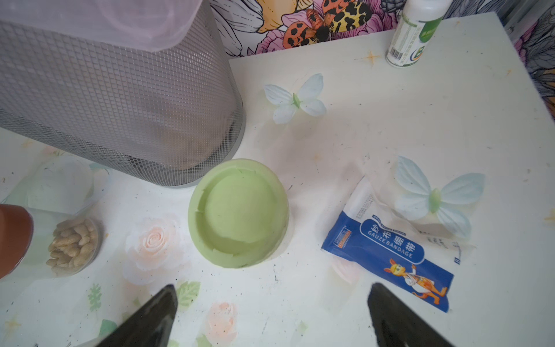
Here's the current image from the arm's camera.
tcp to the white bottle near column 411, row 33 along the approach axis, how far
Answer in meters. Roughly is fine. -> 0.27
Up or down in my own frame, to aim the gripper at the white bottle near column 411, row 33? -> up
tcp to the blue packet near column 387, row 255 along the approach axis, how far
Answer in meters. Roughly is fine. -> 0.09
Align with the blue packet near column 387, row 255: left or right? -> right
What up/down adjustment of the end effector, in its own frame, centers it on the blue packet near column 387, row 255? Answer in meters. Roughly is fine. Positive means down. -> 0.07
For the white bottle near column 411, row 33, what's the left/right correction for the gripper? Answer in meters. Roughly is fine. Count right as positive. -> 0.19
